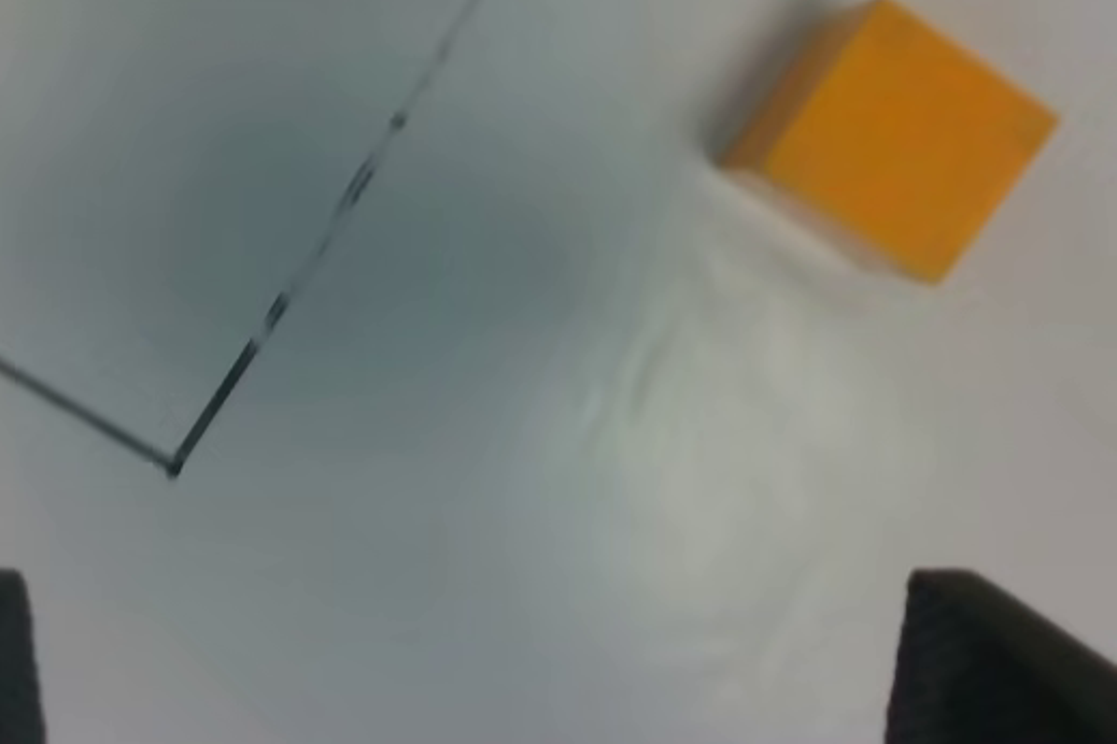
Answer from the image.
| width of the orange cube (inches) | 2 |
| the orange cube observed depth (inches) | 10 |
